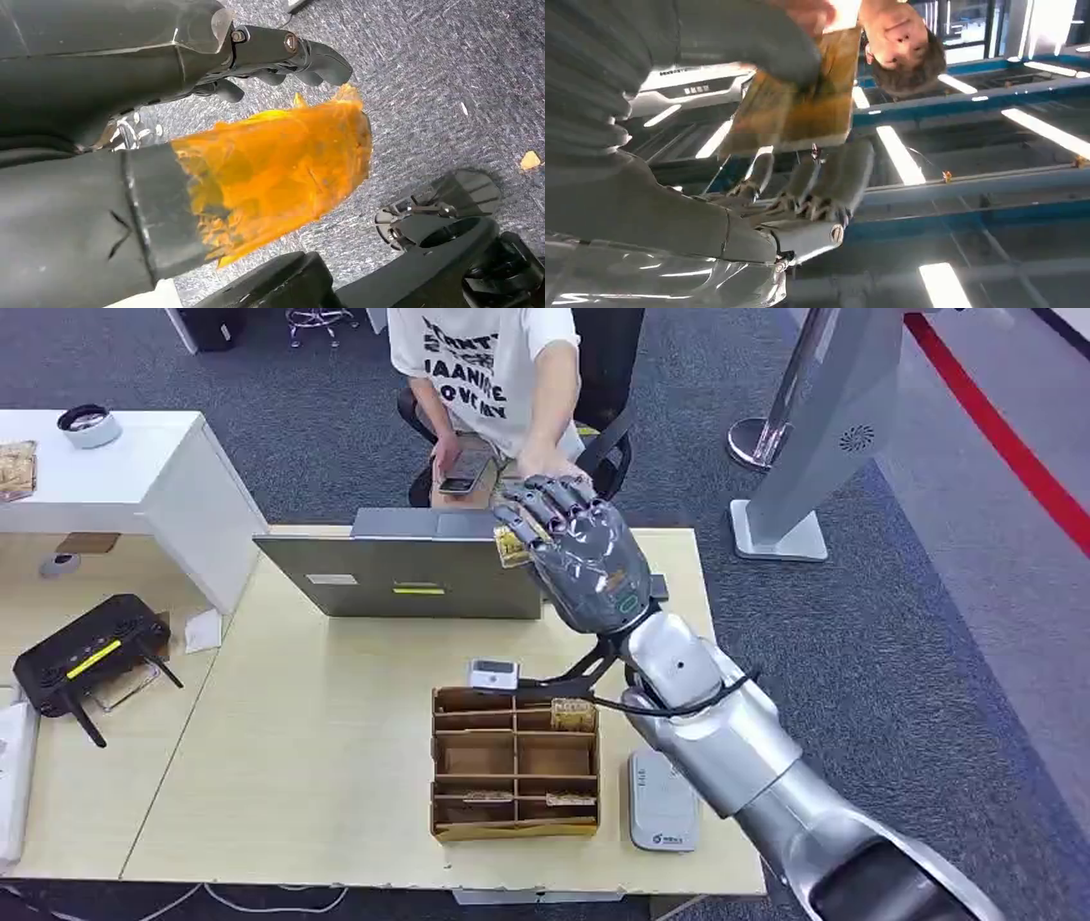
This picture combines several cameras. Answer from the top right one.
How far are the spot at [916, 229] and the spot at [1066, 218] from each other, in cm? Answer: My estimate is 112.9 centimetres.
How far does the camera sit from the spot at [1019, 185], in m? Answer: That's 2.257 metres.
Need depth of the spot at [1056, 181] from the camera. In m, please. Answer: 2.209 metres.
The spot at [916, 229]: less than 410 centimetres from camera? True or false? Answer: True
